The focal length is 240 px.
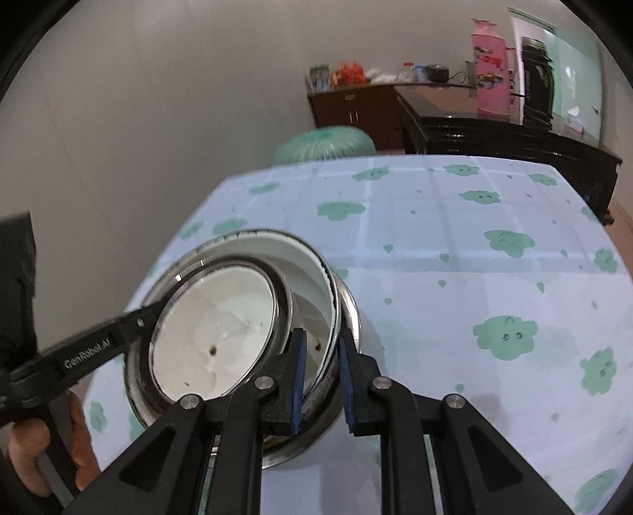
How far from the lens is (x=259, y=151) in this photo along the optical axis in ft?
3.996

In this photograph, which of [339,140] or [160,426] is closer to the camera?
[160,426]

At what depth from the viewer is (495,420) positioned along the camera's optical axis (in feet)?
0.394

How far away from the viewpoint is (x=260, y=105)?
1.191m

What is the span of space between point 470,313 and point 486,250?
0.086 metres

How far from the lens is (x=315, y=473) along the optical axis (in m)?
0.132

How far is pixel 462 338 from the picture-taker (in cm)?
17.4

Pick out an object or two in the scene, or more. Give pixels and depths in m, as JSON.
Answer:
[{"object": "white-lined bowl", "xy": [313, 273], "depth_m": 0.148}, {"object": "outer steel bowl", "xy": [352, 313], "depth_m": 0.130}, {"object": "tilted shallow white dish", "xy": [214, 337], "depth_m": 0.165}]

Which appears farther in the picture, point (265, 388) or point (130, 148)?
point (130, 148)

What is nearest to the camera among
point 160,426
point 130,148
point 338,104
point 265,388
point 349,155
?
point 160,426

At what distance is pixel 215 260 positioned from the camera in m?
0.181

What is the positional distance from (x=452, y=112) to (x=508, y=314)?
2.205 feet

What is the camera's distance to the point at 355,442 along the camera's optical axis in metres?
0.144

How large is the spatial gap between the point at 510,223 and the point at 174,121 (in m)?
0.991

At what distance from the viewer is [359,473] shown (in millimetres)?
126

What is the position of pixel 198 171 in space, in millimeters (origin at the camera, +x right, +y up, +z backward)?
(-466, 394, -799)

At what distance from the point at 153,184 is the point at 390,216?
0.721 m

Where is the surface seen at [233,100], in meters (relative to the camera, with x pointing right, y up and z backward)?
(-0.430, 0.868, -0.940)
